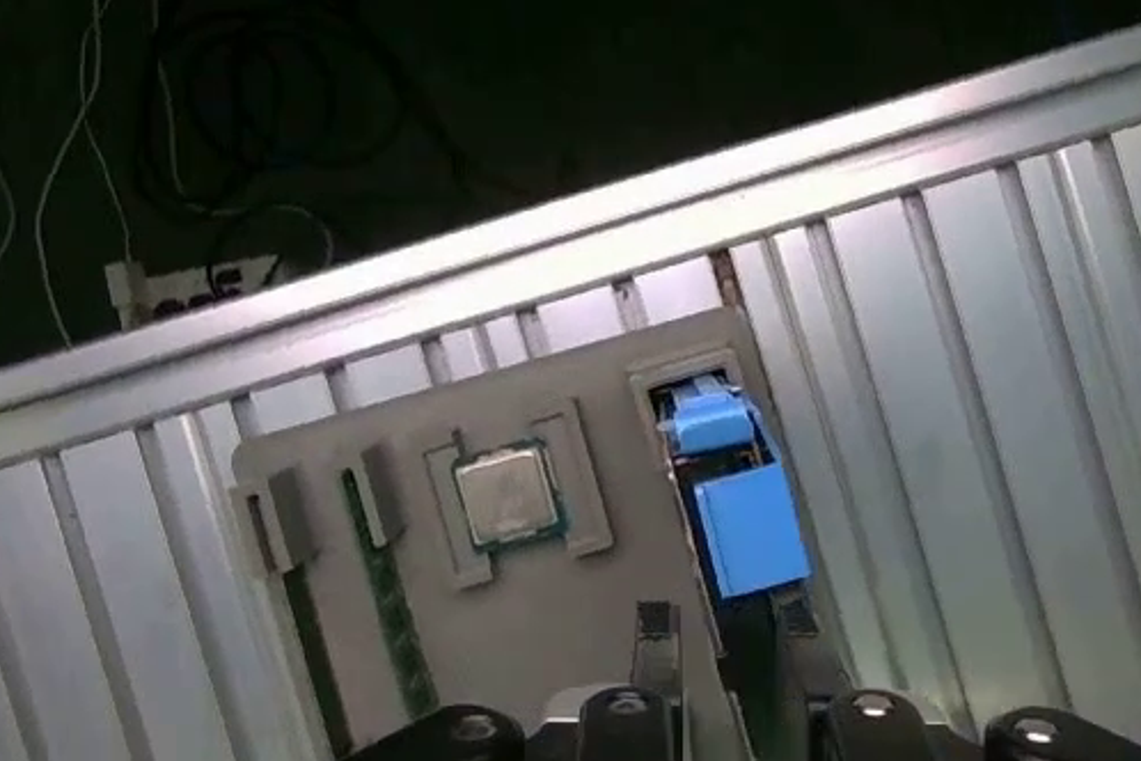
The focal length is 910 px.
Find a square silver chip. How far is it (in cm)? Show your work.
Pixel: (505, 489)
Opposite edges: (495, 453), (520, 539)
Size in the image = sqrt((520 - 495)**2 + (539 - 453)**2) = 90 px
Physical size ~ 3.4 cm
Depth = focal length * physical size / size in the image = 910 * 3.4 / 90 = 34.4 cm
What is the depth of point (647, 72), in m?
1.190
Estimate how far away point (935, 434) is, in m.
0.360
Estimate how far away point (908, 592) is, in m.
0.360
